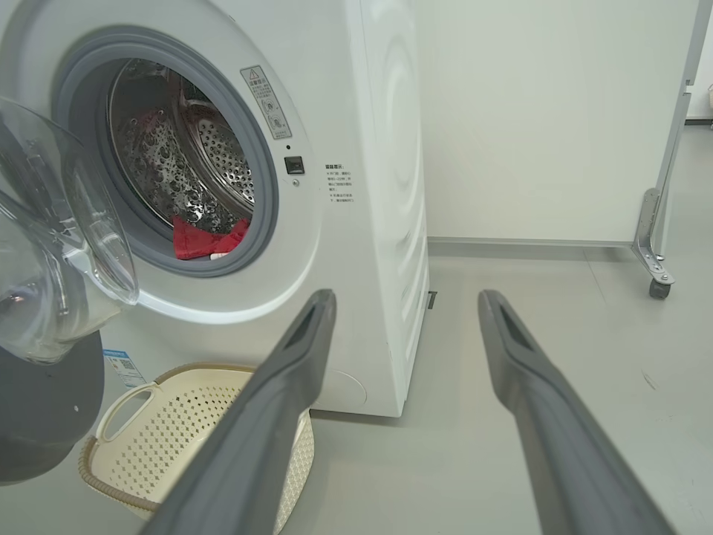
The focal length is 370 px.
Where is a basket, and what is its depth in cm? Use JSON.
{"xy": [134, 461], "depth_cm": 49.6}
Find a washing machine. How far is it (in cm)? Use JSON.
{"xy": [235, 102], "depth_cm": 37.7}
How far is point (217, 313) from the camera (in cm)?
54.5
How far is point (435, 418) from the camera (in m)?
0.59
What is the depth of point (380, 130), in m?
0.42
